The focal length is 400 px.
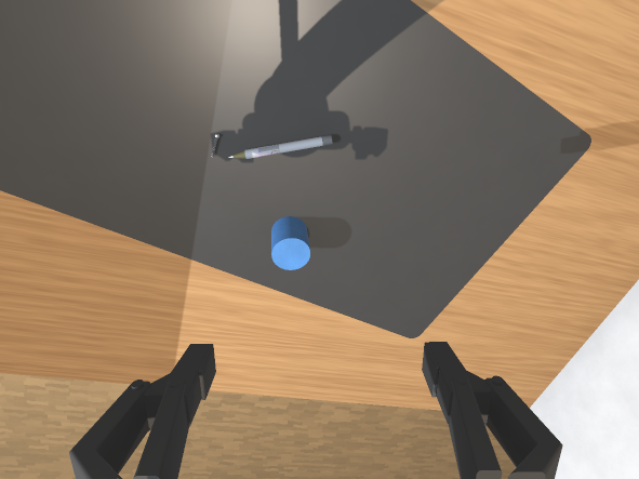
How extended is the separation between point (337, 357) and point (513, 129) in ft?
1.388

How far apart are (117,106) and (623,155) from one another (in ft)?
1.994

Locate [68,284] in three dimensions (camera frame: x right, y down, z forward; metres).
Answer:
(-0.323, 0.059, 0.528)

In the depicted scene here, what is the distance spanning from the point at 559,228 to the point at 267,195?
41.2 centimetres

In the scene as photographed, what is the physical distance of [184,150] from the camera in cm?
44.8

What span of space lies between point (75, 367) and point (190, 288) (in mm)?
231

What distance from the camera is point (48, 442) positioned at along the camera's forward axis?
208.8 cm

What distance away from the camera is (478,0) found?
1.301 ft

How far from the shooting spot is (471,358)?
694 mm

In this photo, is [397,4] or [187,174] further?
[187,174]

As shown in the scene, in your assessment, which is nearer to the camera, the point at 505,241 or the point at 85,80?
the point at 85,80

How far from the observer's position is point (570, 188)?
52.7 cm

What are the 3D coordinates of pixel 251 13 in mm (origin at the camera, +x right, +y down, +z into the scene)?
(-65, -216, 384)

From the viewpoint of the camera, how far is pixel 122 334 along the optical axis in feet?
1.911

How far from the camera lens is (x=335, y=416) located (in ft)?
7.335

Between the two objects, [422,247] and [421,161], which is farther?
[422,247]

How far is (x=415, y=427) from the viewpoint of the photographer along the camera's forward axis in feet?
7.805

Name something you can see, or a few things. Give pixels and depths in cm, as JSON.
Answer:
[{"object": "cylinder", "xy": [290, 243], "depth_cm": 46.7}, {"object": "pen", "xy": [284, 147], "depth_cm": 44.8}]
